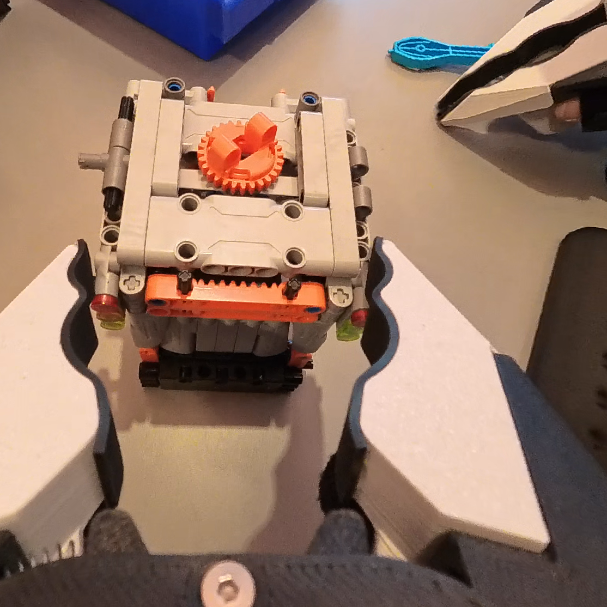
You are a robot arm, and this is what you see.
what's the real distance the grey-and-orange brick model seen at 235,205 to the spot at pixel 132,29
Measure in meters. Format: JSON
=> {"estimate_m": 0.254}
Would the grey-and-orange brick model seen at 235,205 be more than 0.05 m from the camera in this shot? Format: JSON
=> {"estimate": true}
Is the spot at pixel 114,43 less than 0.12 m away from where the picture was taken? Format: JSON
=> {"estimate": false}
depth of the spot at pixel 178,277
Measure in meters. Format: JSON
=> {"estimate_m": 0.124}
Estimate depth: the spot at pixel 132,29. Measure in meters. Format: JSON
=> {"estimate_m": 0.294}
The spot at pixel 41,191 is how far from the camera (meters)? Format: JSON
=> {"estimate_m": 0.229}
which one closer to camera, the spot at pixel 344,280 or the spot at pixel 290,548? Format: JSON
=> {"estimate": "spot at pixel 344,280"}
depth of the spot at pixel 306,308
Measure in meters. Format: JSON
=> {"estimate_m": 0.140}
